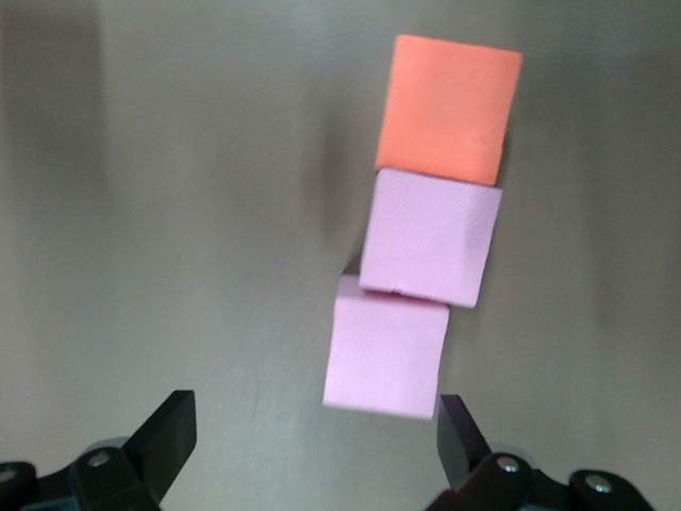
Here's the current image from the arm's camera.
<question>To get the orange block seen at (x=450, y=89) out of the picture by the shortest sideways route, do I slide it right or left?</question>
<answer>right</answer>
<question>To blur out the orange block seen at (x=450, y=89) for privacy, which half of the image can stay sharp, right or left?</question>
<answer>left</answer>
